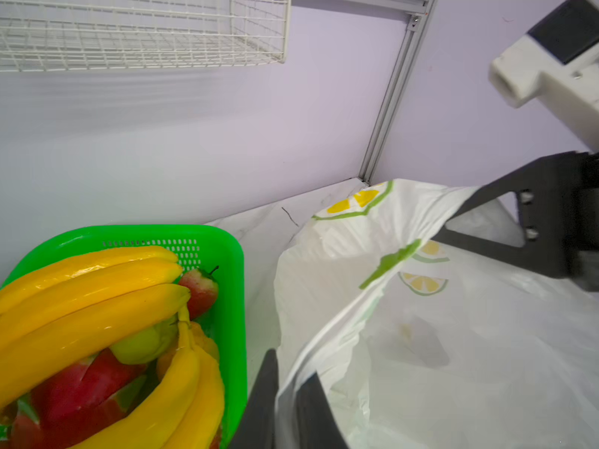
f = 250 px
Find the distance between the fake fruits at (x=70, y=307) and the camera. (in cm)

Around 21.2 centimeters.

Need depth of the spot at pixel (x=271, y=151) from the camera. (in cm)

Somewhere near 54.3 centimeters.

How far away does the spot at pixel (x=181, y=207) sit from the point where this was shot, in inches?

It's roughly 19.2 inches from the lens.

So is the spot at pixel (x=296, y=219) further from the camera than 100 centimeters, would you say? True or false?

false

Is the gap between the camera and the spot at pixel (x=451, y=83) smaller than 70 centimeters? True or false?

true

